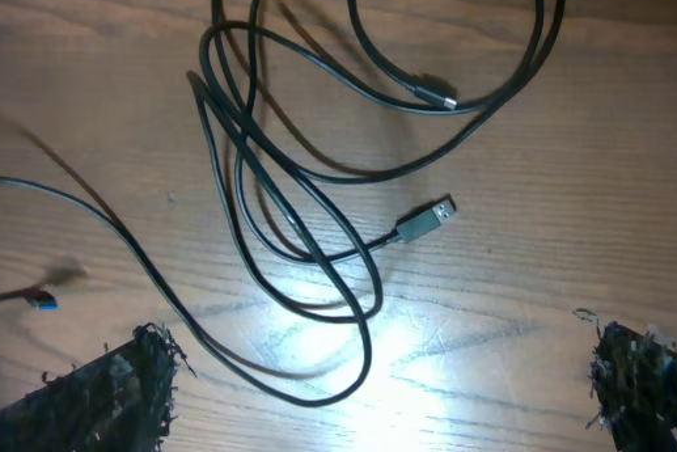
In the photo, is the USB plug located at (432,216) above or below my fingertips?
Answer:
above
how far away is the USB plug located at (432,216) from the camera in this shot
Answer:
around 280 mm
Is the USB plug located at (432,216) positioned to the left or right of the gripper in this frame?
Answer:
right
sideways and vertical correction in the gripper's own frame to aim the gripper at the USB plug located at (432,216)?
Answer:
38 mm to the right, then 47 mm down
